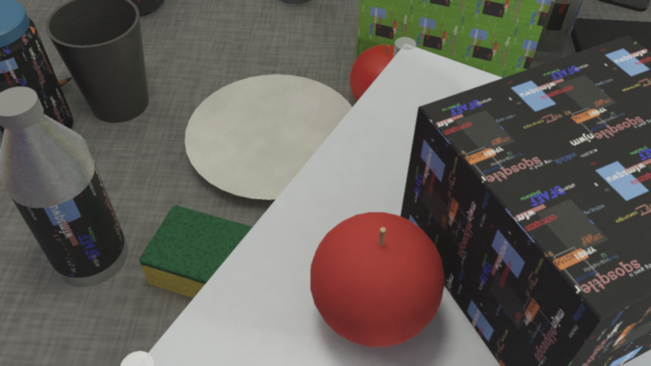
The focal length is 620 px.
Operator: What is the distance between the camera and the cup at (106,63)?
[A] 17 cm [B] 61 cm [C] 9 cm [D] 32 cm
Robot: B
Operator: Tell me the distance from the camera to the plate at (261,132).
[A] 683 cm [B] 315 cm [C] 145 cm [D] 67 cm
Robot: D
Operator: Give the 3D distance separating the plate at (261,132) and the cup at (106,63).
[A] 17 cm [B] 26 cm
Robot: A
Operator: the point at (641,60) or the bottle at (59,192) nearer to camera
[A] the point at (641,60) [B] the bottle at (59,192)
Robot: A
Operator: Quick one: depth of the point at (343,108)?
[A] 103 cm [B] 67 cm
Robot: B
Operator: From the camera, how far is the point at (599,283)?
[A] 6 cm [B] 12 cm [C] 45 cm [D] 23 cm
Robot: D
